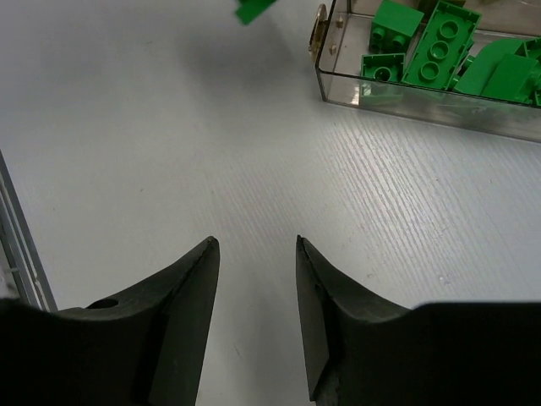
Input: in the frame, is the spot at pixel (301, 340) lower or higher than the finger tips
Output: lower
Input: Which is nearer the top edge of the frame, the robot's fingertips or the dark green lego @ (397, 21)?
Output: the dark green lego @ (397, 21)
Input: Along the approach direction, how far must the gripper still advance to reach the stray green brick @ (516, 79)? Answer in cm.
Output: 11.2 cm
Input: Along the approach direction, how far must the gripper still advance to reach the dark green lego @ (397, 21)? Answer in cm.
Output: 17.4 cm
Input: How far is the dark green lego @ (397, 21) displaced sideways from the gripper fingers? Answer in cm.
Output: right 9.7 cm
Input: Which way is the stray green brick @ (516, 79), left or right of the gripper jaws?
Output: right
